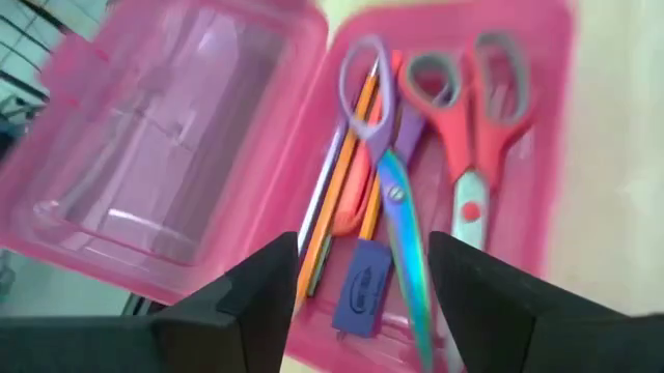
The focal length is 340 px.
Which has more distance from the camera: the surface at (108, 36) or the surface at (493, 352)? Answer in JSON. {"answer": "surface at (108, 36)"}
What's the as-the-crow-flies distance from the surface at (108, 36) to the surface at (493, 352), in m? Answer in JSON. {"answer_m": 0.281}
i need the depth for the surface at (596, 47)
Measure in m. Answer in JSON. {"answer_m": 0.192}
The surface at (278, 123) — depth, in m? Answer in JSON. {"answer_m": 0.226}
